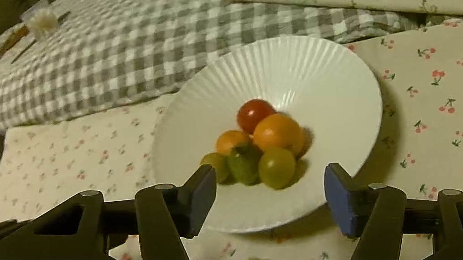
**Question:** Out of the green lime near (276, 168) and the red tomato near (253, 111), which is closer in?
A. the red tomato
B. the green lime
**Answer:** B

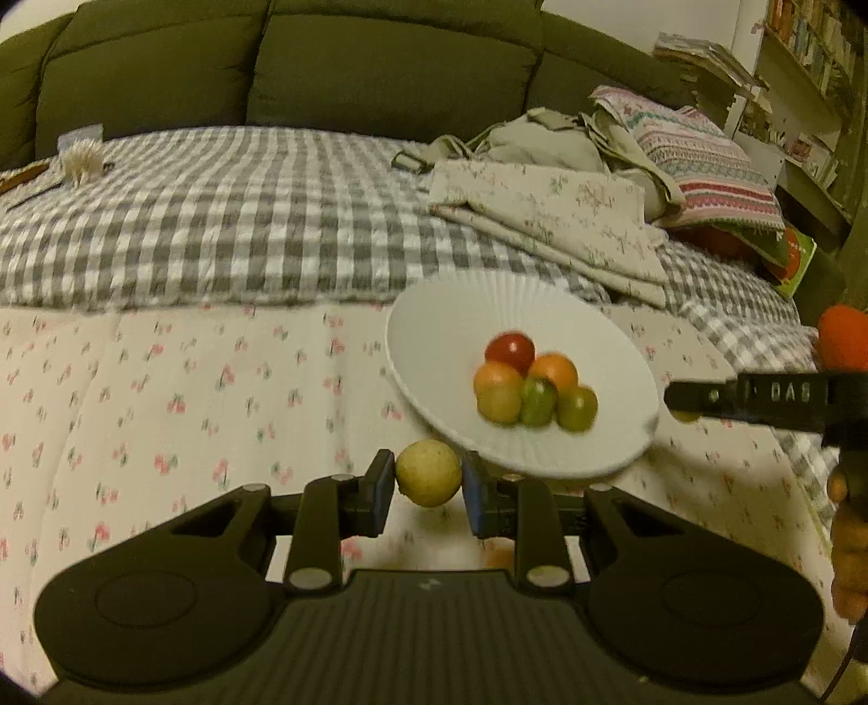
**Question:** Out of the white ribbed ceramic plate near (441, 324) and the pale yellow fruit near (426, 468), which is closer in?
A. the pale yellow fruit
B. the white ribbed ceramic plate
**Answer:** A

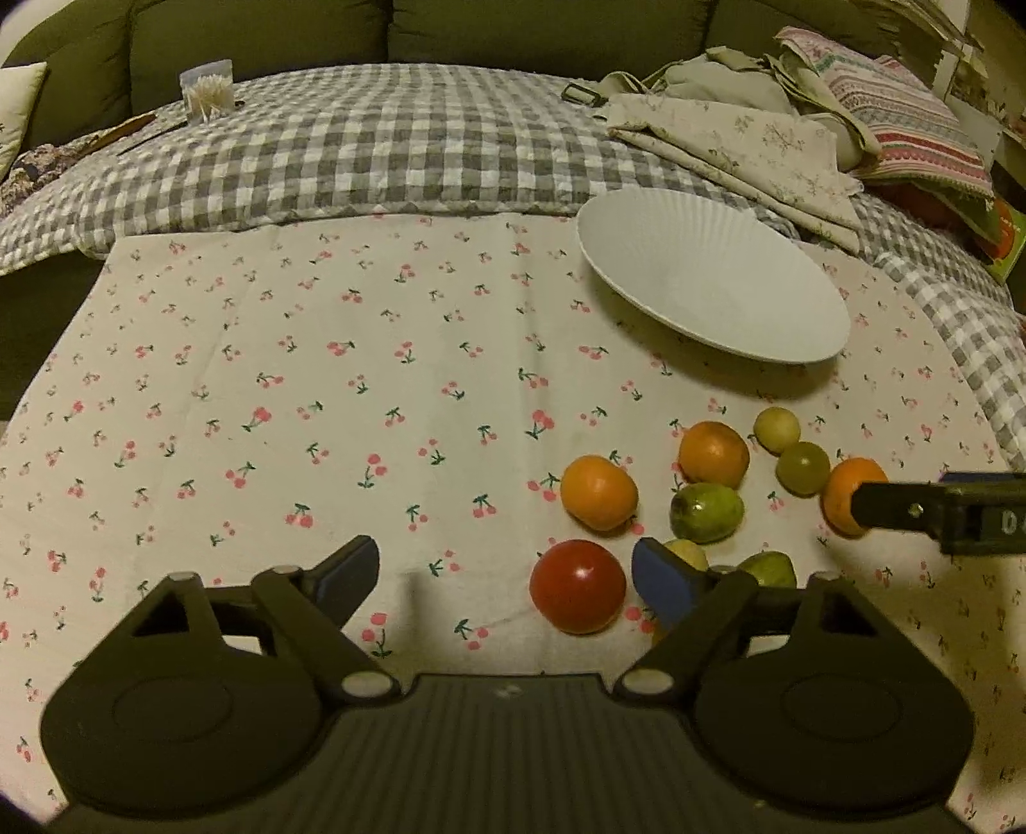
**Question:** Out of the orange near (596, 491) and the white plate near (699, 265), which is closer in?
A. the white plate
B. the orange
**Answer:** B

